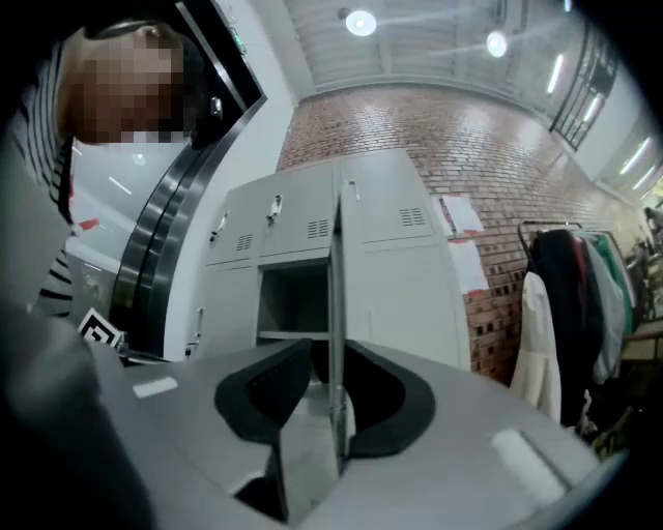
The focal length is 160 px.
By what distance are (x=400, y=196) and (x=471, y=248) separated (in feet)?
2.16

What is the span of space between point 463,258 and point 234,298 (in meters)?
1.09

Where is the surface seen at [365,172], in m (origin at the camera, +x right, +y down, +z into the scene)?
(0.123, -0.340, 0.529)

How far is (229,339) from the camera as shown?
1.340 ft

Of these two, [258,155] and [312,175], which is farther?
[258,155]

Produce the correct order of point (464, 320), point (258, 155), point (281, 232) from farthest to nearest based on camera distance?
point (258, 155) → point (281, 232) → point (464, 320)

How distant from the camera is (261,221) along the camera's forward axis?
55.0 cm

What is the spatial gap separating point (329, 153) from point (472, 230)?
127.5 centimetres

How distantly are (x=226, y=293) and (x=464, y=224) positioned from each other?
126.7 cm

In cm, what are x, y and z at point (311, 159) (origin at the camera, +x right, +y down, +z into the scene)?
(-18.7, -93.3, 125.4)

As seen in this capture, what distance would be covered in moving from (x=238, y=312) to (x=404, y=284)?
485mm

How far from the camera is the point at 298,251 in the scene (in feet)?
1.53

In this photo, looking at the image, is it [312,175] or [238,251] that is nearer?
[238,251]

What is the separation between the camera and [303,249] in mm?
464

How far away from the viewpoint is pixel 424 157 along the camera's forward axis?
1026 mm

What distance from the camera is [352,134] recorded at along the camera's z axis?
51.53 inches

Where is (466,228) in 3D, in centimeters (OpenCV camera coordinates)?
(82.1, -21.5, 77.2)

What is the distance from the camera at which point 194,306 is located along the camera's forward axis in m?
0.48

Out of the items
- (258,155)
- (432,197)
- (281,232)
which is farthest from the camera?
(258,155)

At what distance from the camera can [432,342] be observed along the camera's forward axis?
30.0 centimetres

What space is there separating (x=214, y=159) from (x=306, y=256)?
0.77 metres

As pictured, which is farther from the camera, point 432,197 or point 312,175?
point 432,197

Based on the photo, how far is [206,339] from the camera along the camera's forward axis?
1.387ft
